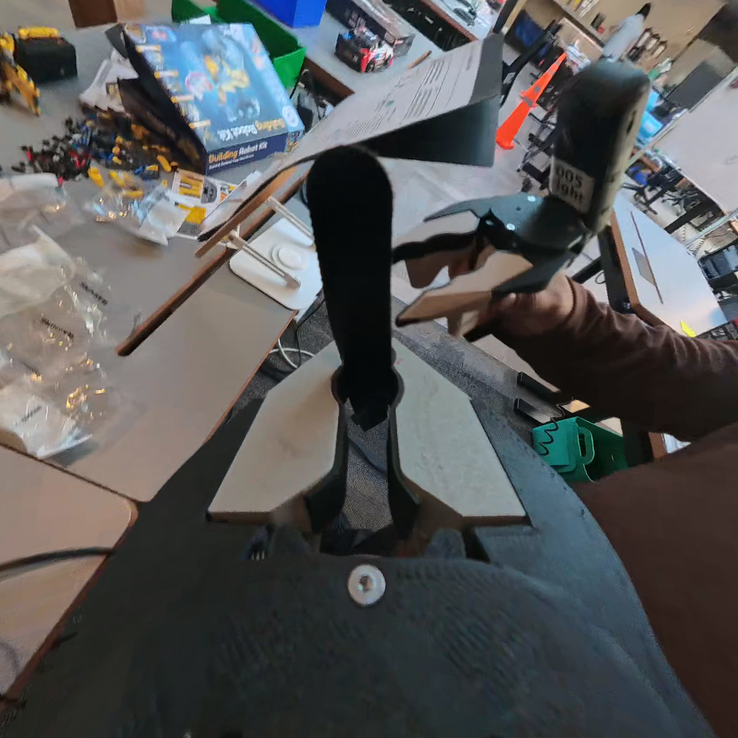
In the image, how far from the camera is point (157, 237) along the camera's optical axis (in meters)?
0.535

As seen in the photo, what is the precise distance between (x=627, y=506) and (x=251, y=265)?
0.652 meters

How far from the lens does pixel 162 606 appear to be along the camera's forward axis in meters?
0.050

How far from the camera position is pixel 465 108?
0.979 ft

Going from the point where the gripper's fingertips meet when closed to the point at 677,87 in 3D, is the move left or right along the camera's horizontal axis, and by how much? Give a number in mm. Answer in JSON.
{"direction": "right", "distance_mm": 3088}

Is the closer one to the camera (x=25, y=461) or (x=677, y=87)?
(x=25, y=461)

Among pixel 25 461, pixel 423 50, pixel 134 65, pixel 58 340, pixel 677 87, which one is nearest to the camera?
pixel 25 461

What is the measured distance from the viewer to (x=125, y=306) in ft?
1.583

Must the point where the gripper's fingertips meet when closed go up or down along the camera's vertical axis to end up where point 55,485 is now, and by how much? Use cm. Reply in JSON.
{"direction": "down", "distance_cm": 12.8}

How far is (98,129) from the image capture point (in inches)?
23.80

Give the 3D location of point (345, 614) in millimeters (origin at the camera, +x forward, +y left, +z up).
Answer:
(47, 4, -37)

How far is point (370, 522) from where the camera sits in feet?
3.765

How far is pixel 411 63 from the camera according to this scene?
4.496 ft

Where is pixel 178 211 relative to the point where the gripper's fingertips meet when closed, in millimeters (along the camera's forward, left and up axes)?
(435, 361, 283)

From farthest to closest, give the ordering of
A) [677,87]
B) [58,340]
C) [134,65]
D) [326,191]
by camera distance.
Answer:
[677,87] > [134,65] > [58,340] > [326,191]

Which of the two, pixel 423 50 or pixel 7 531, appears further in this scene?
pixel 423 50

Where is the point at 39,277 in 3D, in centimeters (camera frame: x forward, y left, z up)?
(37.1, 39.5, 11.0)

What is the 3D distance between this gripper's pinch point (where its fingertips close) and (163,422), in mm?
410

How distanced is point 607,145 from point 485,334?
172mm

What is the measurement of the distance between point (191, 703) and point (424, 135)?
412mm

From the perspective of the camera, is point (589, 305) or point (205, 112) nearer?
point (589, 305)

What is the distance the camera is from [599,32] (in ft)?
15.731

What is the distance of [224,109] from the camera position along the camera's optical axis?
655mm

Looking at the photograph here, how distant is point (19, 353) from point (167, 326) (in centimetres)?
16.4

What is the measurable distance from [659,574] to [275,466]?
27.5 cm

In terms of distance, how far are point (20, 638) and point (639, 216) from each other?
2.761 m

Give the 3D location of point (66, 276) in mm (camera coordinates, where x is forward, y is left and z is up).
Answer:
(371, 363, 111)
